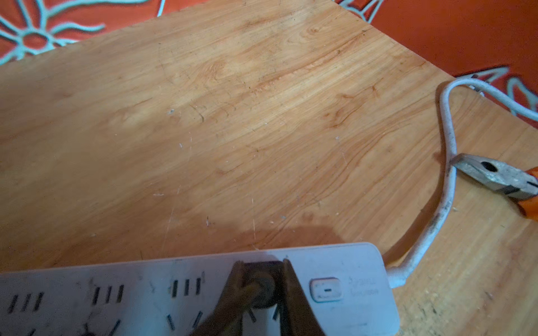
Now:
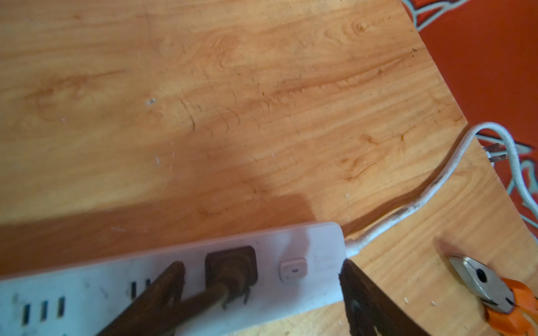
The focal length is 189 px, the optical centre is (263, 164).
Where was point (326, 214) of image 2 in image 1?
[321, 155]
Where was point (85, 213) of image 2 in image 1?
[134, 188]
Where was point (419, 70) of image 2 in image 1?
[372, 42]
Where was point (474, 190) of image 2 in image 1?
[461, 110]
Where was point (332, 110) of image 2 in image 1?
[307, 84]
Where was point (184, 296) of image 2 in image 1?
moved
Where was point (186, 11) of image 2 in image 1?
[187, 56]
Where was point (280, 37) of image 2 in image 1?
[254, 52]
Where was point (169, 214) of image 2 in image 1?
[194, 178]
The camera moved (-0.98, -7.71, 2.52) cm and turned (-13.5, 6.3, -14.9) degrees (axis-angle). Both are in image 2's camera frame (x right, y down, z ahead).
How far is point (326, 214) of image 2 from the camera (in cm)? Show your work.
Match in image 1: (321, 155)
Lens distortion: small
Without the rotation = (321, 155) rotated by (13.5, -6.3, 14.9) degrees = (307, 123)
Disparity in y = 123 - 214 = -91 px
Pixels from centre = 123 - 164 = -41 px
Depth = (focal length * move down - pixels from centre * move ahead) / disparity = (189 * (-7.71) - (-41) * 2.52) / (-91) = (-1457.19 - (-103.32)) / (-91) = -1353.87 / (-91) = 14.9 cm
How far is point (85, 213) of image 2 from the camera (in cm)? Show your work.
Match in image 1: (134, 188)
Lens distortion: small
Without the rotation = (134, 188) rotated by (13.5, -6.3, 14.9) degrees = (102, 103)
Disparity in y = 103 - 213 = -110 px
Pixels from centre = 103 - 164 = -61 px
Depth = (focal length * move down - pixels from centre * move ahead) / disparity = (189 * (-7.71) - (-61) * 2.52) / (-110) = (-1457.19 - (-153.72)) / (-110) = -1303.47 / (-110) = 11.8 cm
